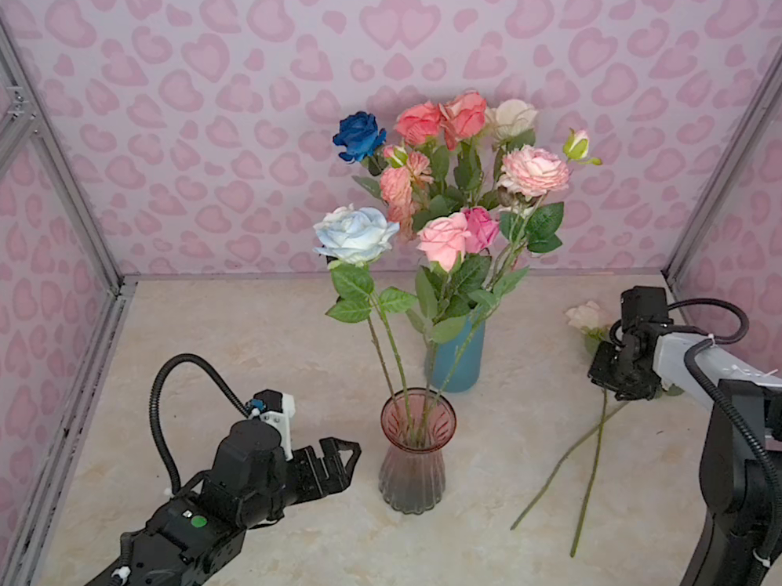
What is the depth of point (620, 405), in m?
1.01
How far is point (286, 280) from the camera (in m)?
1.24
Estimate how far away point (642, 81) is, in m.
0.96
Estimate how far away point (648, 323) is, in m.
0.77
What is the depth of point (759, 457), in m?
0.50
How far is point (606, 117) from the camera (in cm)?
100.3
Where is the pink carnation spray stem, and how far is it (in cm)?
(399, 182), 76.3 cm
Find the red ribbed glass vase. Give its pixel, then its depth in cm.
(416, 424), 82.3 cm
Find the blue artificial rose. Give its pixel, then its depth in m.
(361, 137), 0.793 m
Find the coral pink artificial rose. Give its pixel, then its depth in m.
(417, 123), 0.814 m
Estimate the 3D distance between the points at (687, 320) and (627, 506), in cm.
49.5
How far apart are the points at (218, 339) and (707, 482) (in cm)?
84.0
